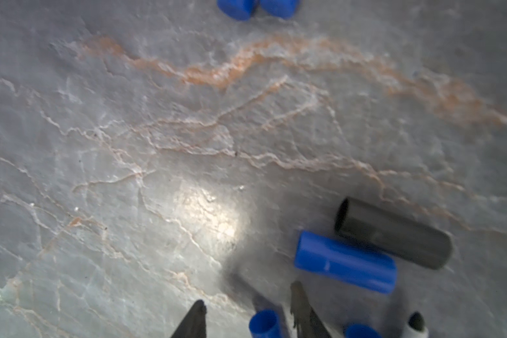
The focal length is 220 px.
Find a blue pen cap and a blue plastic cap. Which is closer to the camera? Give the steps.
Blue pen cap: pixel (265, 329), depth ~ 9.8 cm
Blue plastic cap: pixel (364, 268), depth ~ 7.7 cm
Depths: 7.7 < 9.8
Closer to the camera: blue plastic cap
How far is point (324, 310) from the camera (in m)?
0.097
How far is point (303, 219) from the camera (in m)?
0.091
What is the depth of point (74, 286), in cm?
13.4
